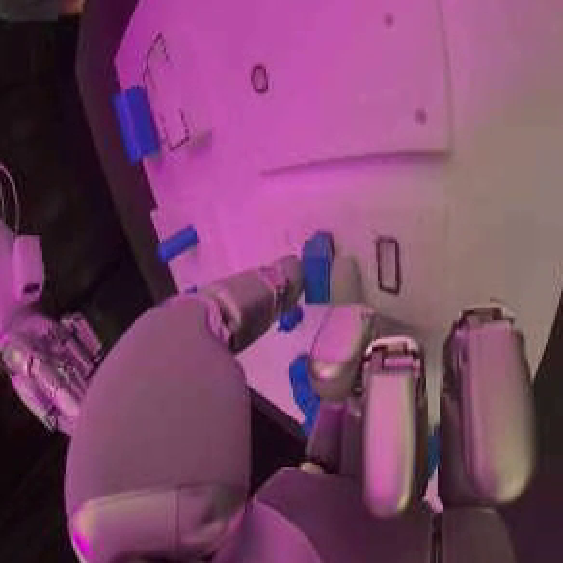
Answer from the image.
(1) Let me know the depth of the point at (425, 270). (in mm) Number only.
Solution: 104
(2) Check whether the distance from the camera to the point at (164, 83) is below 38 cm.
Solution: yep
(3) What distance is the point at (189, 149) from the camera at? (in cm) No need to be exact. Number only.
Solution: 19
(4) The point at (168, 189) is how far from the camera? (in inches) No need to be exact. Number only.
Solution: 10
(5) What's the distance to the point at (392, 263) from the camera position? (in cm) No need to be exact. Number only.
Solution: 11
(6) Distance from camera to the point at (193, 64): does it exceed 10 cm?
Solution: yep
